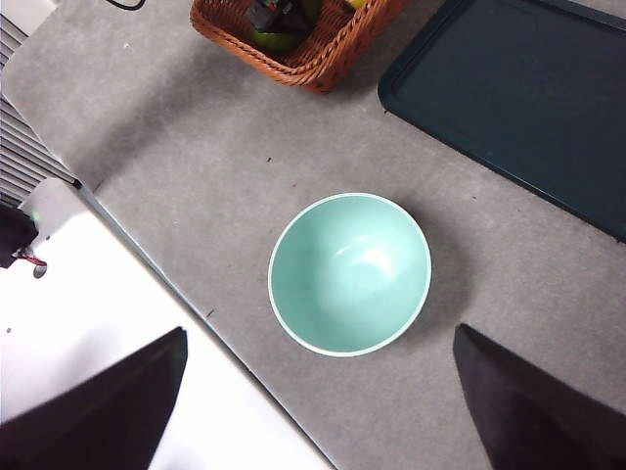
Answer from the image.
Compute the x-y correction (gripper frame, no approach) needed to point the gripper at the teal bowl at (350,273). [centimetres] 2.4 cm right / 9.1 cm down.
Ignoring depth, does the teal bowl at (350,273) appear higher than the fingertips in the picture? Yes.
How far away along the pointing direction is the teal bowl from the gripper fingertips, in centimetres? About 22.3 cm.
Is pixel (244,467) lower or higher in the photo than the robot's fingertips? Lower.
